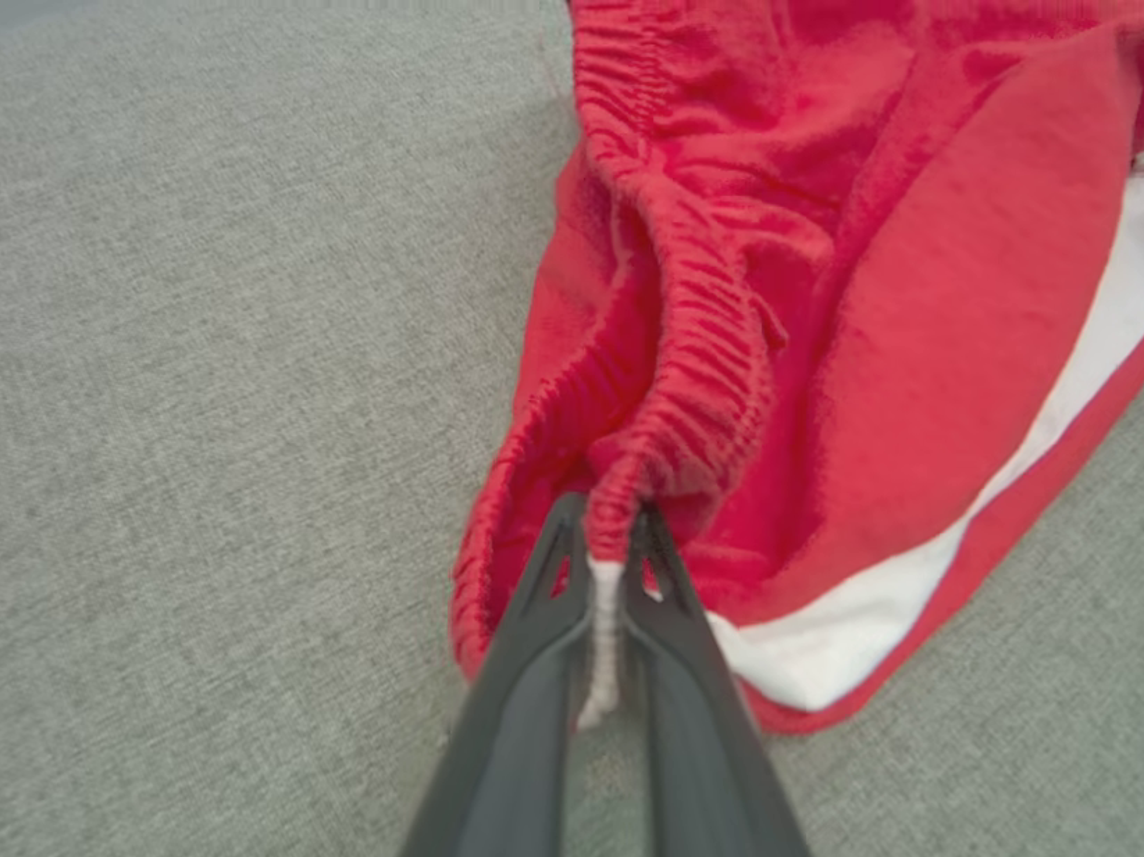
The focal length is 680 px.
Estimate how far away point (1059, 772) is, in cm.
13.1
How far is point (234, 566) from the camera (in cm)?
12.6
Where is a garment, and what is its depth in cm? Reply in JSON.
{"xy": [877, 268], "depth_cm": 14.9}
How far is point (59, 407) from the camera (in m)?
0.138
